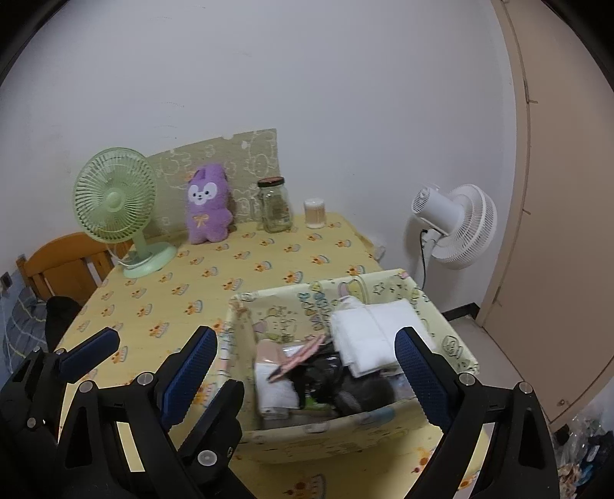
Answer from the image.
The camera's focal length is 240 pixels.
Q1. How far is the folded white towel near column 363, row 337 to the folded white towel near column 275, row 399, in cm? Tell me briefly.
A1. Around 9.6 cm, point to point.

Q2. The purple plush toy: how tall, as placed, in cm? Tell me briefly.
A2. It's 18.3 cm tall.

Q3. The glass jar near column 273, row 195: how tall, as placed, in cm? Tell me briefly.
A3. I'd say 13.8 cm.

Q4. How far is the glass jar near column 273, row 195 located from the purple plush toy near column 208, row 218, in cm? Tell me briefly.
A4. Estimated: 18.2 cm.

